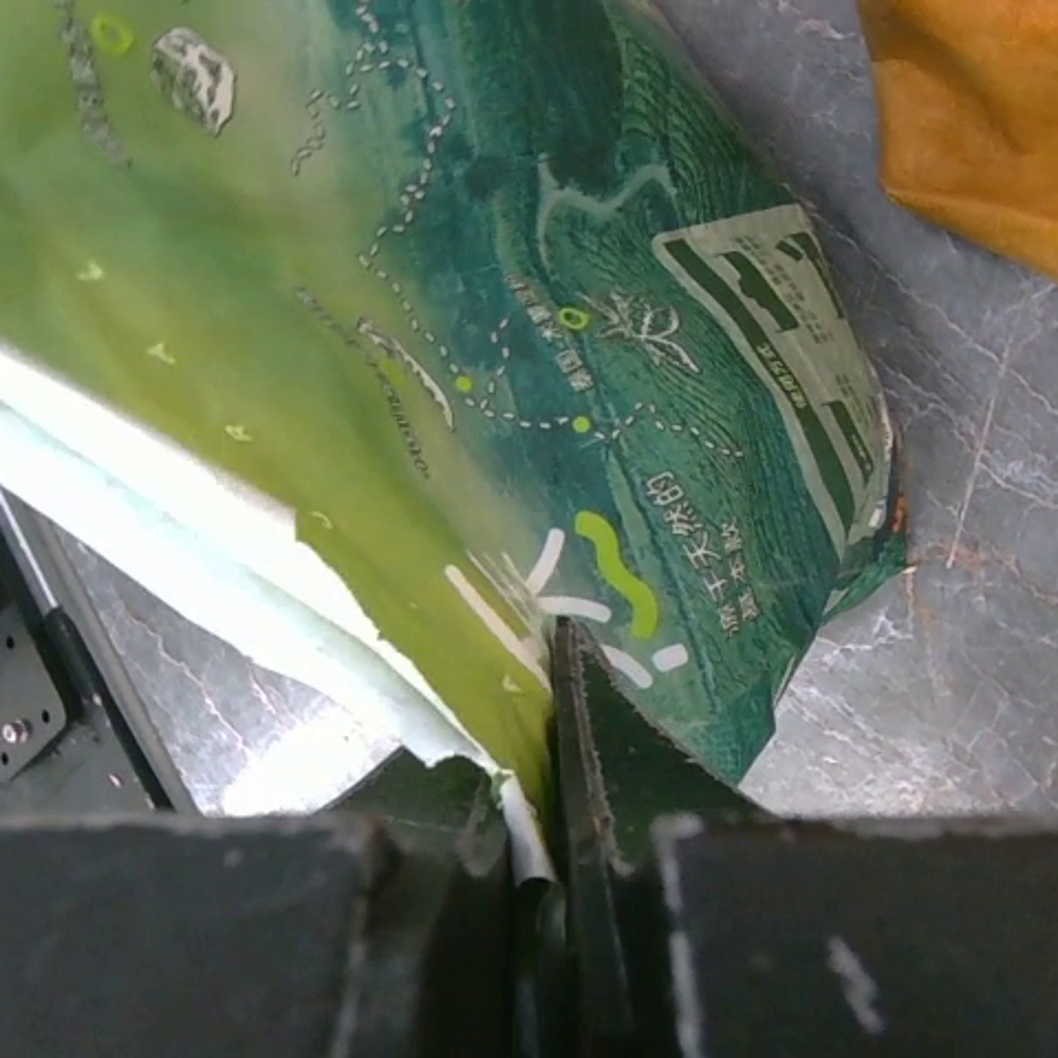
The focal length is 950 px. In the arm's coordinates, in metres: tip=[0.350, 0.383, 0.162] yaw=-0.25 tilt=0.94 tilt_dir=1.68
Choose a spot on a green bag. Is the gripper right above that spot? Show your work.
Green bag: pixel (492, 406)
Spot straight below the gripper: (767, 576)
Offset right in the picture ≈ -0.006 m
Offset up in the picture ≈ 0.038 m
Picture right, in the arm's axes = (cos(yaw), sin(yaw)) = (cos(-0.25), sin(-0.25)) = (0.969, -0.247)
Picture up, in the arm's axes = (-sin(yaw), cos(yaw)) = (0.247, 0.969)
Move = offset right * picture right + offset up * picture up = -0.006 * (0.969, -0.247) + 0.038 * (0.247, 0.969) = (0.004, 0.038) m
Goal = tip + move = (0.350, 0.383) + (0.004, 0.038) = (0.354, 0.421) m
Length of the move = sqrt(0.004^2 + 0.038^2) = 0.038 m
Lined up (within 0.02 m)? 0.038 >= 0.02, so no
